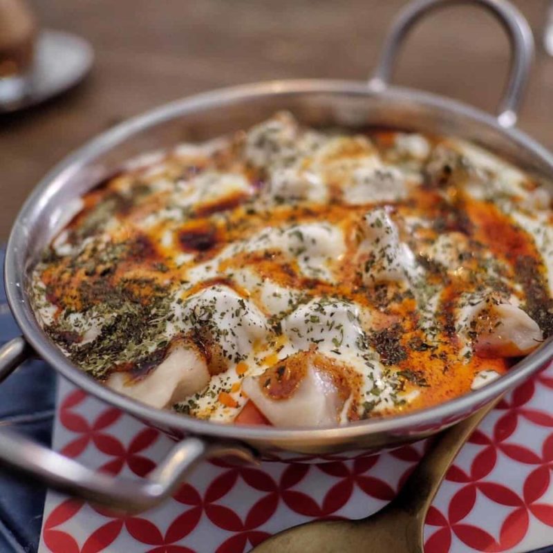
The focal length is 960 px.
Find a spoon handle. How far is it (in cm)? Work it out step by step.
Location: (436, 465)
Opposite edges: (403, 509), (500, 396)
Span in the image = √((500 − 403)² + (509 − 396)²) = 149 px
Actual span ≈ 5.0 cm
Depth = focal length × actual span ÷ span in the image = 960 × 5.0 ÷ 149 = 32.2 cm
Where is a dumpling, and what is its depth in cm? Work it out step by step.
Location: (297, 392)
Opposite edges: (242, 386), (344, 398)
Span in the image = √((344 − 242)² + (398 − 386)²) = 103 px
Actual span ≈ 3.3 cm
Depth = focal length × actual span ÷ span in the image = 960 × 3.3 ÷ 103 = 30.8 cm
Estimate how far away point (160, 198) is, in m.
0.41
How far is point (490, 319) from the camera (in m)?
0.33
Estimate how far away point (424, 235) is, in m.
0.38
